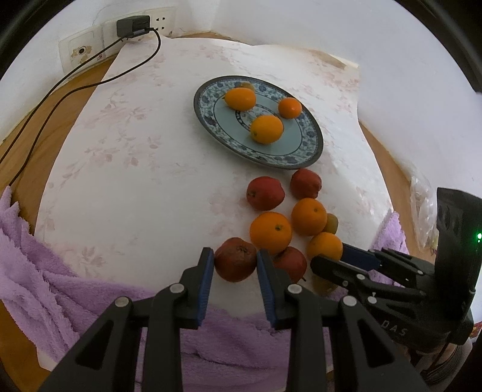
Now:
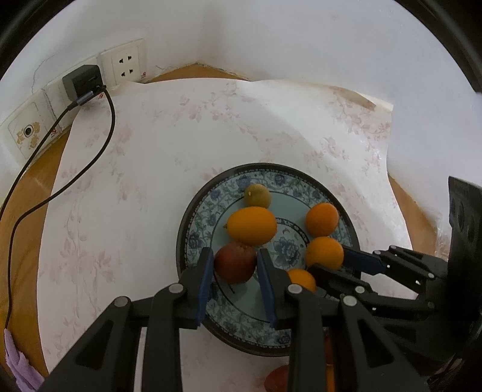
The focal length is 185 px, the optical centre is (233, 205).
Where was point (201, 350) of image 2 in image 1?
[199, 161]
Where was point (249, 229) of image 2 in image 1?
[240, 93]
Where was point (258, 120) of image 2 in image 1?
[253, 65]
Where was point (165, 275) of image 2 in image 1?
[182, 117]
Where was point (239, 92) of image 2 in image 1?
[241, 50]
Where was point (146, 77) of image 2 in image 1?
[172, 35]
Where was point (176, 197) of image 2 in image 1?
[195, 87]
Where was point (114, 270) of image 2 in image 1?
[145, 114]
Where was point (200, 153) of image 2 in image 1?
[212, 72]
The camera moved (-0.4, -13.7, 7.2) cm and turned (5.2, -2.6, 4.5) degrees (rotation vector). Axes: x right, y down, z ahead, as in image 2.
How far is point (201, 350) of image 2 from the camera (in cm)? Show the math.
In image 1: (199, 161)
Lens distortion: too large to triangulate
Depth ≈ 10.9 cm
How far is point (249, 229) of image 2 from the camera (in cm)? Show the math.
In image 1: (240, 93)
Lens distortion: too large to triangulate
Depth ≈ 13.5 cm
